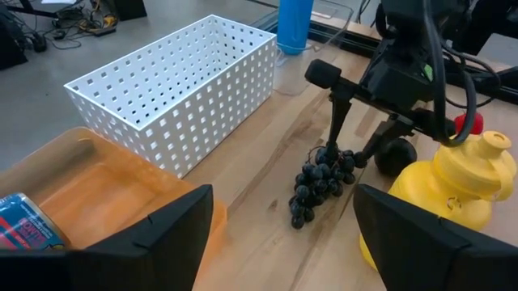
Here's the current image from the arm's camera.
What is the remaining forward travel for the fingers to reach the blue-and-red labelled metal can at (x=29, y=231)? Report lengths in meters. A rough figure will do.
0.11
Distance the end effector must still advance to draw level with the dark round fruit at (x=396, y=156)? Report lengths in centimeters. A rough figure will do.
25
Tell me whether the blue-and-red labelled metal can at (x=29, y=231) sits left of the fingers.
yes
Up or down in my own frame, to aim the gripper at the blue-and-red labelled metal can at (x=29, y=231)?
down
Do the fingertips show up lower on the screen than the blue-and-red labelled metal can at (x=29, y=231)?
no
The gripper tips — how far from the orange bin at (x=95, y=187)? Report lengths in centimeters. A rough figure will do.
35
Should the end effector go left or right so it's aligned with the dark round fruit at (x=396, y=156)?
right
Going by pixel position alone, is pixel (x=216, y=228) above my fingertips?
no
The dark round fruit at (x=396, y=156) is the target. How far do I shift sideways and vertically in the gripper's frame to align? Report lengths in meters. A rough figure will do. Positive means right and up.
0.18, -0.08
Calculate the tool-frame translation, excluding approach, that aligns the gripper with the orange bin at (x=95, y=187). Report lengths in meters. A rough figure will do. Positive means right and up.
-0.24, -0.12
